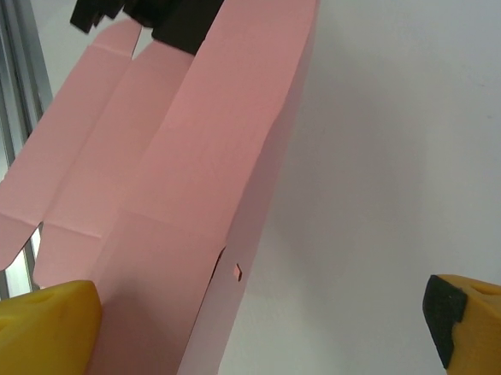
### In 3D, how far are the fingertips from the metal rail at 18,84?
41.6 centimetres

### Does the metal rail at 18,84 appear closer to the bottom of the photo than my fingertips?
no

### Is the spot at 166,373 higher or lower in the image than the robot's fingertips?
lower

